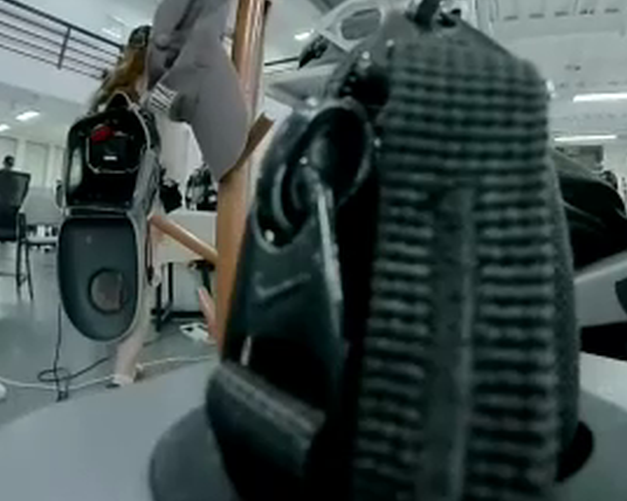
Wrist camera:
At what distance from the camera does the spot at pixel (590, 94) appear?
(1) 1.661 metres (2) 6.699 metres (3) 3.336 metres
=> 3
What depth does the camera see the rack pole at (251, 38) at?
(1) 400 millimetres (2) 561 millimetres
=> 1
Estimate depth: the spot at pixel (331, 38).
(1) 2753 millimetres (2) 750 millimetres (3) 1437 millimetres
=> 2
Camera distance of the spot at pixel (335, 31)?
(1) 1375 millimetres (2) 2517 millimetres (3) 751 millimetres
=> 3
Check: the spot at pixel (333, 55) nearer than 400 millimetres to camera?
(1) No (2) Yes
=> 1
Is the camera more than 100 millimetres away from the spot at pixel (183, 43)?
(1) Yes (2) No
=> 1
